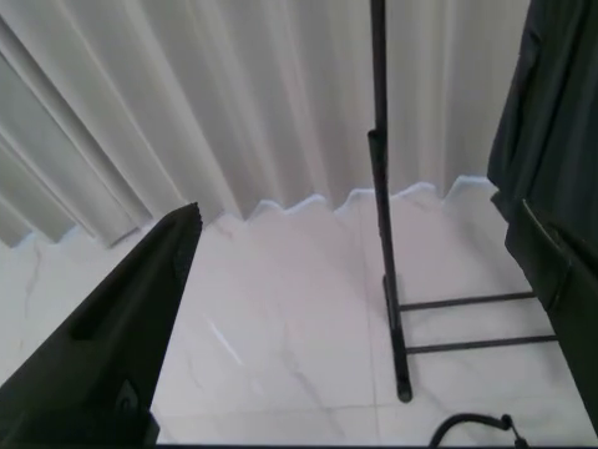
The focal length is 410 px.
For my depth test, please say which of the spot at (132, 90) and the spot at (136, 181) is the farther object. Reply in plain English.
The spot at (136, 181) sits farther back.
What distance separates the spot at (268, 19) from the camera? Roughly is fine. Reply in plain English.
I'd say 111 cm.
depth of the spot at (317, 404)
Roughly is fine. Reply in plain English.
About 113 cm.
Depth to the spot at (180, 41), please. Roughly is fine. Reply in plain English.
Maybe 114 cm.
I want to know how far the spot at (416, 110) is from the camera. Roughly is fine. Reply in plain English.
The spot at (416, 110) sits about 132 cm away.
